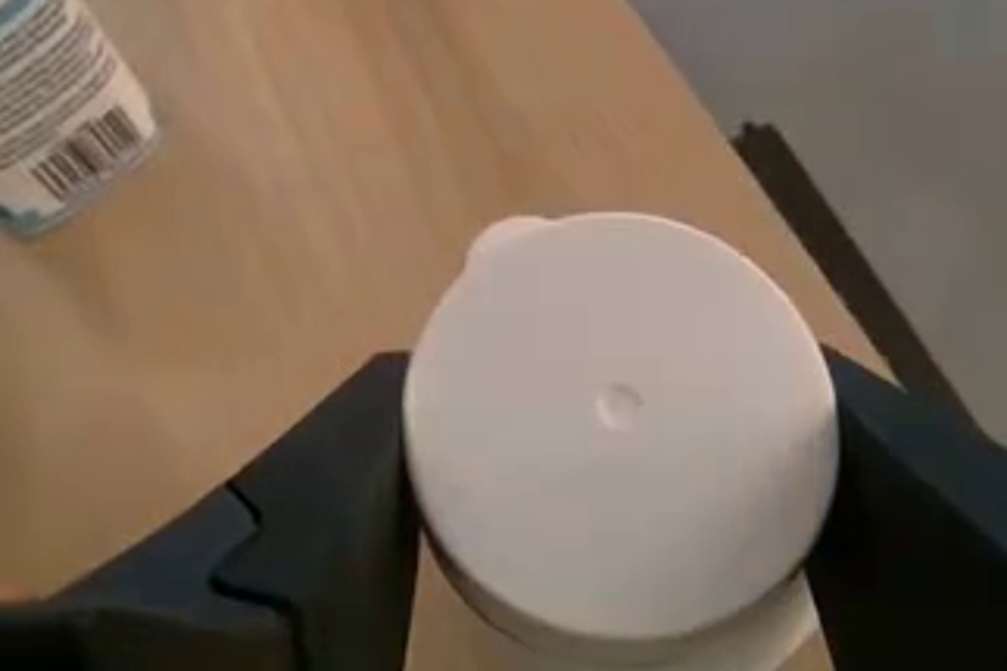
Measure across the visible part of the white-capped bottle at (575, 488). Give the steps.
Actual span ≈ 3.7 cm
Opposite edges: (450, 572), (808, 333)
Span in pixels = sqrt((808 - 450)^2 + (572 - 333)^2) = 430 px
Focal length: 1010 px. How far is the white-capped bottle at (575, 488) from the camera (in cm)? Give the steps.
Depth = focal length * actual span / span in pixels = 1010 * 3.7 / 430 = 8.7 cm
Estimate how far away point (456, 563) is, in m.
0.082
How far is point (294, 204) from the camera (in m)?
0.193
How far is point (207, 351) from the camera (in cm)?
18.2
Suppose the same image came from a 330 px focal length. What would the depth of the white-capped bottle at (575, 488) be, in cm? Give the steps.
Depth = focal length * actual span / span in pixels = 330 * 3.7 / 430 = 2.8 cm
